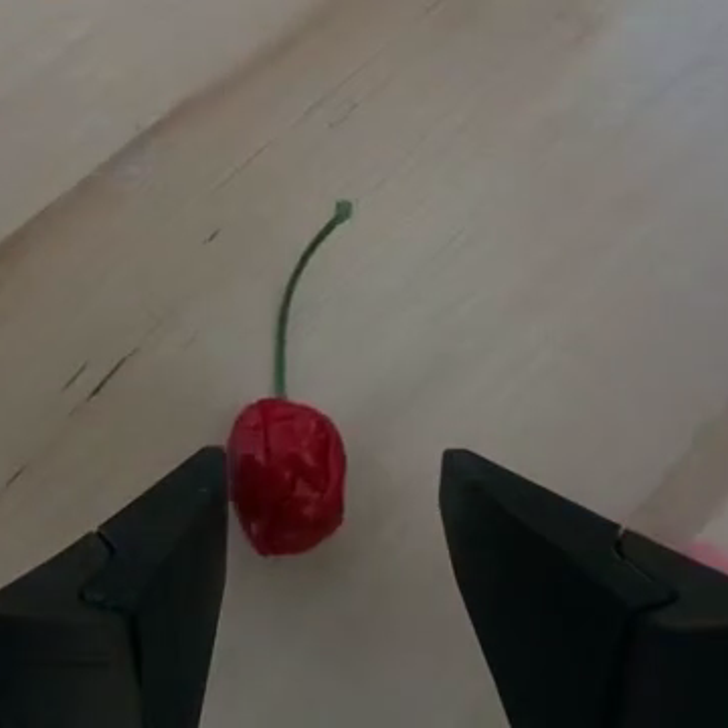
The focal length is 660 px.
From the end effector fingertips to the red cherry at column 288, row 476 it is 0.008 metres.
